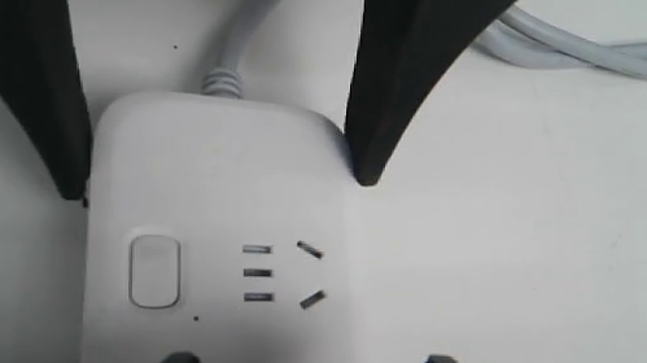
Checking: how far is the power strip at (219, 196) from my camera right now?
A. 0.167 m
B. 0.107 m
A
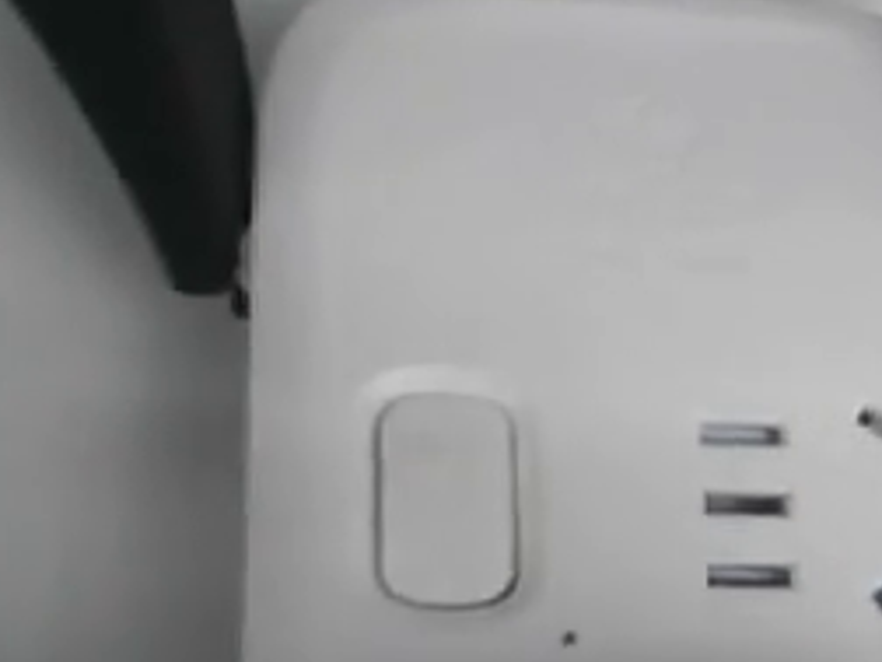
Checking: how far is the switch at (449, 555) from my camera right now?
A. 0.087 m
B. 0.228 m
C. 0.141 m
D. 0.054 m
C
